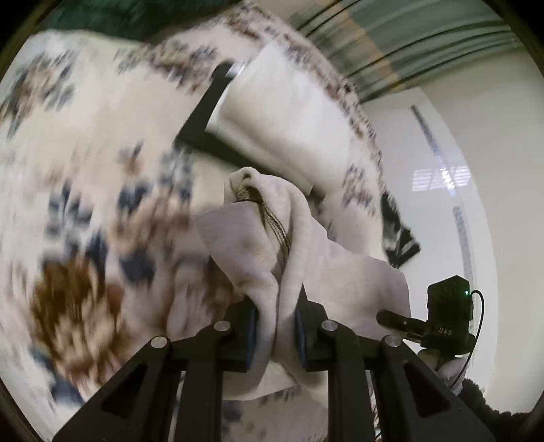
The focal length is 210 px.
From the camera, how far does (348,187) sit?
554mm

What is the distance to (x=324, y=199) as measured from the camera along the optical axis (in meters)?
0.47

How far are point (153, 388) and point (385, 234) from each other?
75.5 cm

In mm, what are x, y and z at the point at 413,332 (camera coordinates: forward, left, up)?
(191, -170, -123)

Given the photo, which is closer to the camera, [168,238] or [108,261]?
[108,261]

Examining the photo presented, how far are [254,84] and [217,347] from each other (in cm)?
26.9

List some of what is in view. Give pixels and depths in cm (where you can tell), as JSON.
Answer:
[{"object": "black garment", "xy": [205, 116], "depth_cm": 26.7}, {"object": "small light-grey fleece garment", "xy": [299, 238], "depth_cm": 13.0}, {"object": "floral blanket", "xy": [85, 177]}]

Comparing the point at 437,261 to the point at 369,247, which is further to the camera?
the point at 437,261

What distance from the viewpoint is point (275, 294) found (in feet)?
0.36

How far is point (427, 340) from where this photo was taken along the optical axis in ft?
0.63

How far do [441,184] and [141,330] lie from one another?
1122mm

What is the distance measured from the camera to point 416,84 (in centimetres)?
91.1

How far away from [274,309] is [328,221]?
1.279 ft

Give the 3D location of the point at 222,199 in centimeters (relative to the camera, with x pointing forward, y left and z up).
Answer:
(30.3, 7.7, 4.8)

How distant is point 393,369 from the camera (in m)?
0.05

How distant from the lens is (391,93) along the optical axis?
3.389ft

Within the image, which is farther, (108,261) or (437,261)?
(437,261)

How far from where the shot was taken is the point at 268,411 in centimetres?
25.5
